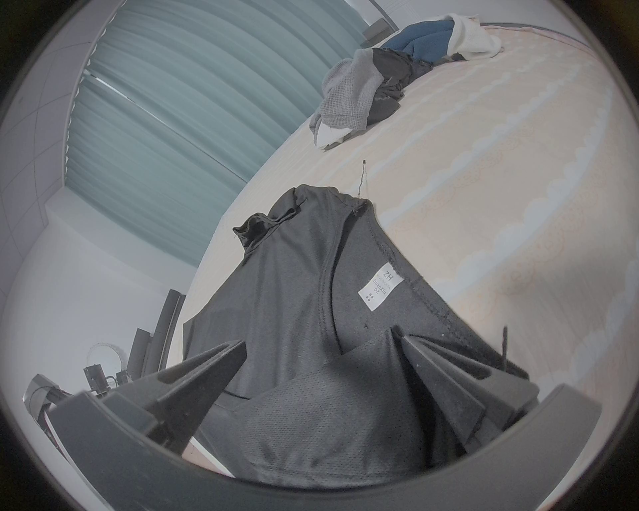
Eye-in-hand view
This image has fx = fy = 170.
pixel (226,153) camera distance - 130 cm.
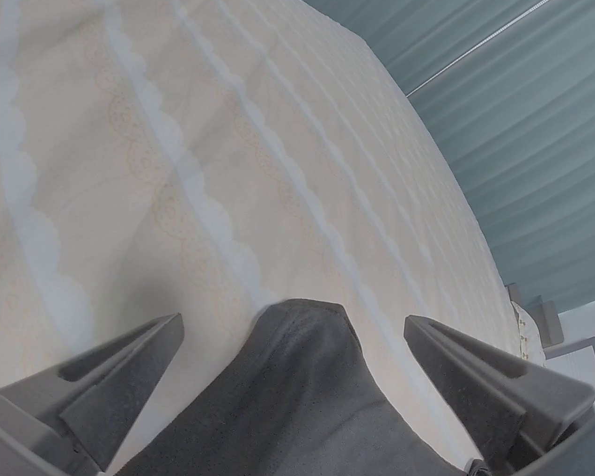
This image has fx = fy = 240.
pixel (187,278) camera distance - 10 cm.
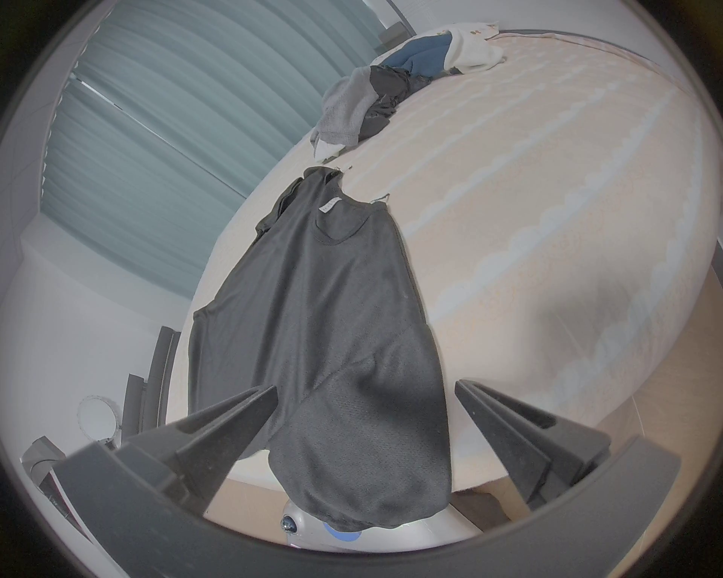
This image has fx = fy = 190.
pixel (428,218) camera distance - 15 cm.
